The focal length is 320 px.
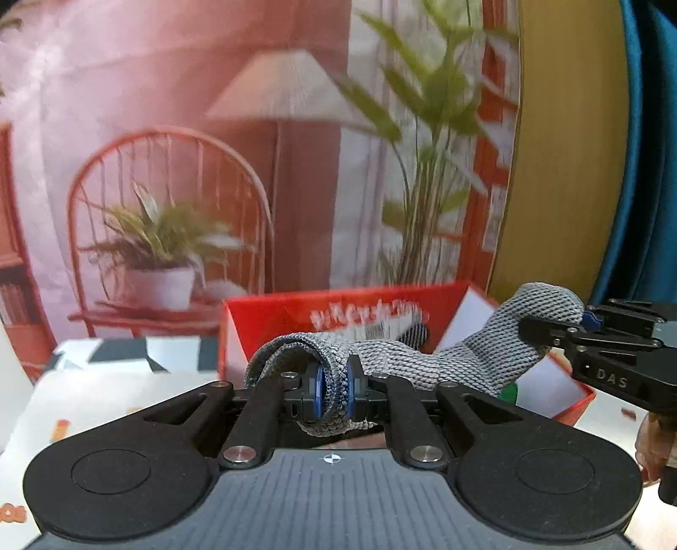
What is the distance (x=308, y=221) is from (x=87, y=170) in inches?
16.73

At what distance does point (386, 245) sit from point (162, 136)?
0.457 meters

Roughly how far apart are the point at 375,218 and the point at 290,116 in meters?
0.241

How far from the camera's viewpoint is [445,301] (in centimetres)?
38.1

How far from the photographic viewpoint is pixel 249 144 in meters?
0.459

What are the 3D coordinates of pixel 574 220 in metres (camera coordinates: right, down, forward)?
(0.580, -0.158, 0.590)

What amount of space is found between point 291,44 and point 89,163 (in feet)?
1.312

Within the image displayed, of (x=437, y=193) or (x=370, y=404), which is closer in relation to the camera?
(x=370, y=404)

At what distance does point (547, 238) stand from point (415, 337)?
0.509 m

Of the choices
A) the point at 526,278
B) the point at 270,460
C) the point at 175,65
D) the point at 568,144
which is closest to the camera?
the point at 270,460

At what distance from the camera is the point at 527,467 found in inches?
1.88

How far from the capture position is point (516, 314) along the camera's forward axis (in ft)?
0.683

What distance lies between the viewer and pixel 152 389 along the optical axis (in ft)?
1.122

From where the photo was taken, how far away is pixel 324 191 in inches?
20.75

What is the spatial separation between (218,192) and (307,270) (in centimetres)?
21.8

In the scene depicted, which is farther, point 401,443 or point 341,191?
point 341,191

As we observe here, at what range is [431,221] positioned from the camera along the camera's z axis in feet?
1.962

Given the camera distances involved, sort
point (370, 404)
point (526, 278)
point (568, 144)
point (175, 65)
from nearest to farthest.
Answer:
point (370, 404), point (175, 65), point (568, 144), point (526, 278)

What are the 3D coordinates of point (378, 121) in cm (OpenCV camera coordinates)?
(7.2, -28.4, 48.8)

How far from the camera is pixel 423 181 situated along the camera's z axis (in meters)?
0.556

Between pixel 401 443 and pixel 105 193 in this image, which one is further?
pixel 105 193

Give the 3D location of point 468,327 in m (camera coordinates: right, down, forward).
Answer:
(0.165, 0.053, 0.367)

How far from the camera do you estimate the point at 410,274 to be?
25.28 inches
